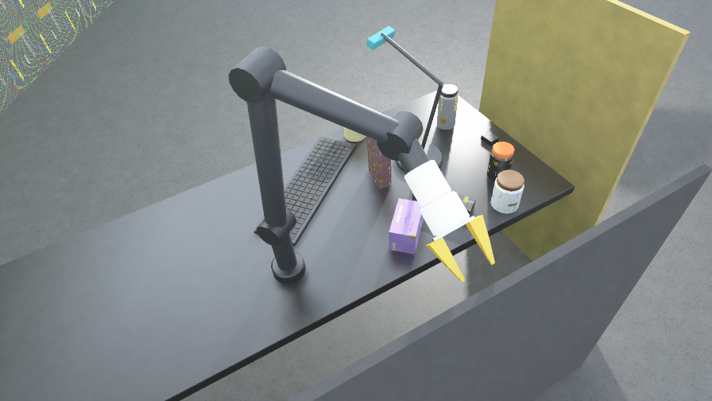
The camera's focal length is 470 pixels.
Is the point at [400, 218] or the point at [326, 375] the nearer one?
The point at [400, 218]

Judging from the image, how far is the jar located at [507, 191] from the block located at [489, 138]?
Approximately 0.31 m

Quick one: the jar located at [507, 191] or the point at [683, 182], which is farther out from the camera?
The jar located at [507, 191]

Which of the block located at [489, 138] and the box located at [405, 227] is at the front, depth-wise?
The box

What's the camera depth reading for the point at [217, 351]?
Approximately 1.10 m

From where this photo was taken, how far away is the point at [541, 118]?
Approximately 1.66 m

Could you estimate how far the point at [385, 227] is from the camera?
Approximately 1.32 m

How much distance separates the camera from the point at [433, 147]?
Approximately 1.50 m

